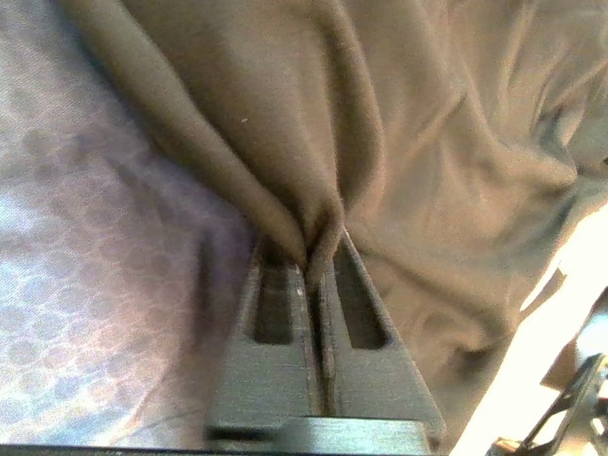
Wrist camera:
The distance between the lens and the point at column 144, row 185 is 10.7 cm.
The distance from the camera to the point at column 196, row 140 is 10.7 cm.
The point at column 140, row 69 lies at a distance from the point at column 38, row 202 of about 4.0 cm.
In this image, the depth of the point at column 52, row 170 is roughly 9.1 cm.
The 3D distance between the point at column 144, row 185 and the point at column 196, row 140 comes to 1.9 cm.
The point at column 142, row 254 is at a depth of 10.8 cm.
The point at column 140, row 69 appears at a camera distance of 9.6 cm.
